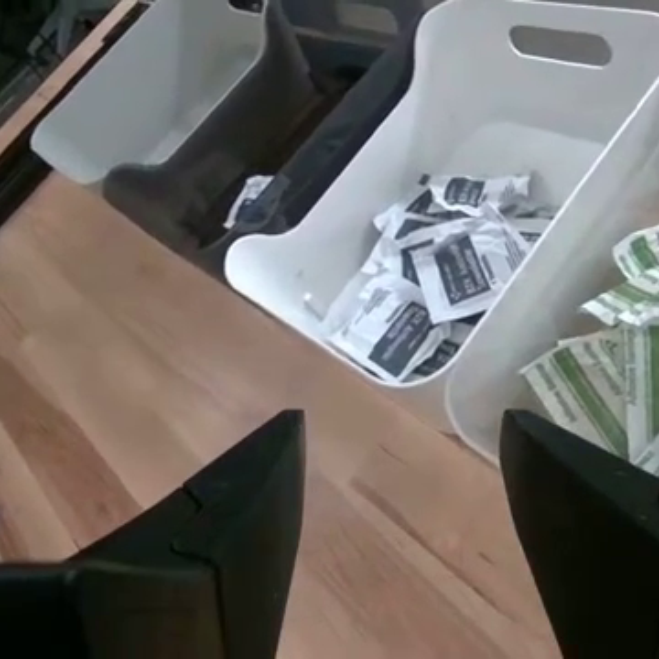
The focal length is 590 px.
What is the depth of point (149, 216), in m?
0.387
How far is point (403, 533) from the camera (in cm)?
26.9
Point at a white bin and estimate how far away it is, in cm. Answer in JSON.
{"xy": [504, 110], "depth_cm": 34.5}
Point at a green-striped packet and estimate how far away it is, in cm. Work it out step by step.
Position in the image: (573, 378)
Opposite edges: (548, 409), (623, 392)
Size in pixels = √((623 - 548)² + (409 - 392)²) = 77 px
Physical size ≈ 2.8 cm
Distance from the camera = focal length × physical size / size in pixels = 590 × 2.8 / 77 = 21.5 cm
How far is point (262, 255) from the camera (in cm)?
29.8
